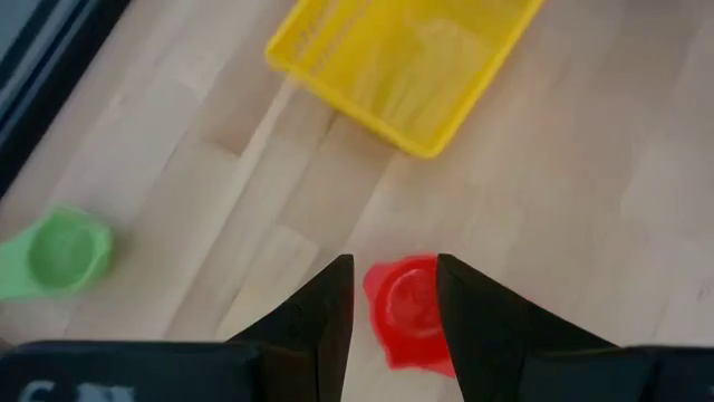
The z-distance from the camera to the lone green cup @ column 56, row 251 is 9.5 in.
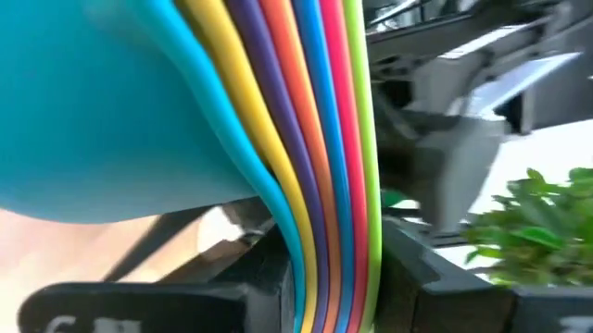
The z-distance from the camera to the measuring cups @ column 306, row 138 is 2.5 in.
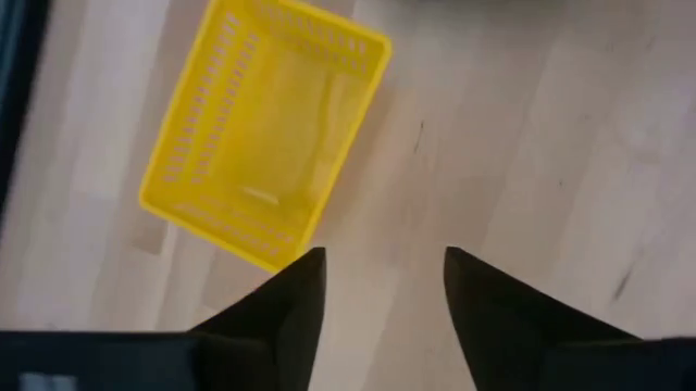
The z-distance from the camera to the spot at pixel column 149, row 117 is 11.1 in.
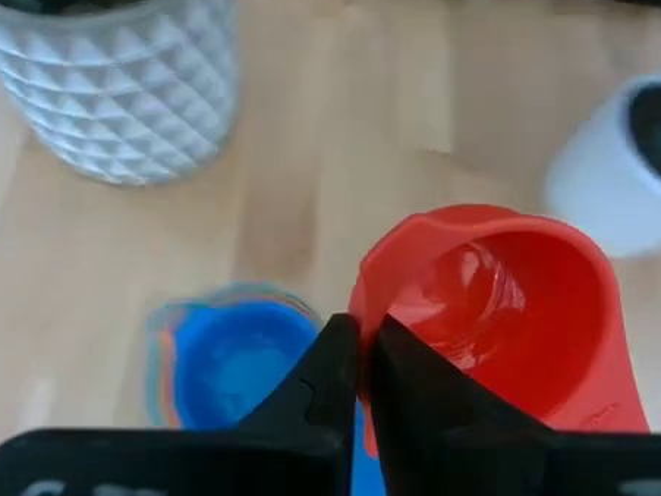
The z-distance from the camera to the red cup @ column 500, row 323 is 5.4 in.
